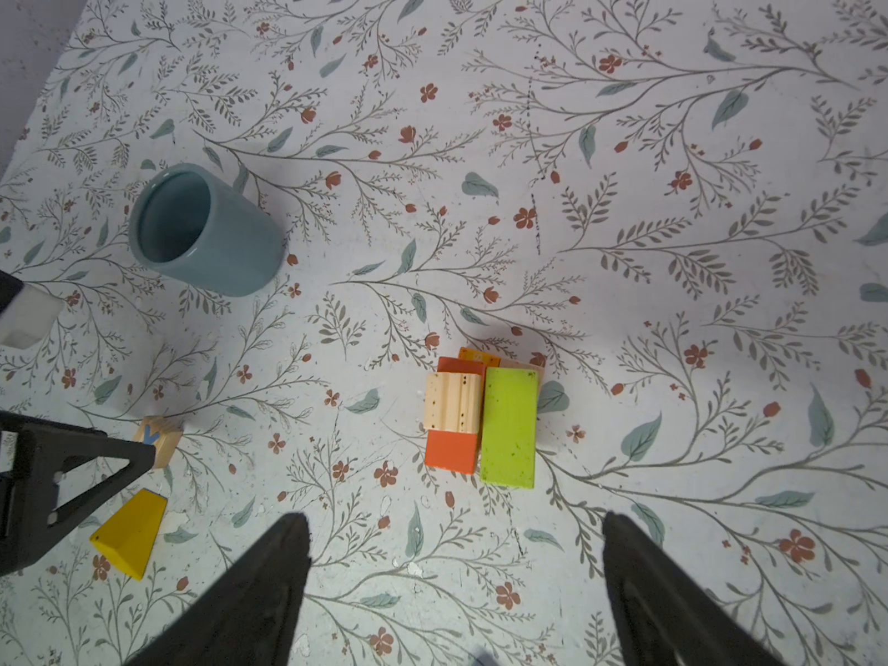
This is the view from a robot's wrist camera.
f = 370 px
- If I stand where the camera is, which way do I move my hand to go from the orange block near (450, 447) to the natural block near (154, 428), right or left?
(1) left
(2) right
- 1
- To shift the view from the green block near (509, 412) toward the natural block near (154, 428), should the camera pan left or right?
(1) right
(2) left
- 2
